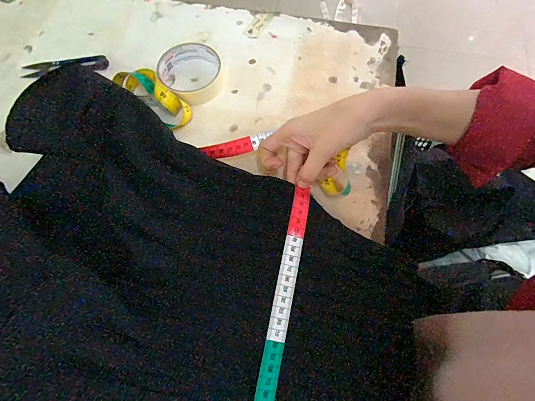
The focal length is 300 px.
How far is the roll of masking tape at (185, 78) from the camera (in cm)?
39.2
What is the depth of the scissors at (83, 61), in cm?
41.1
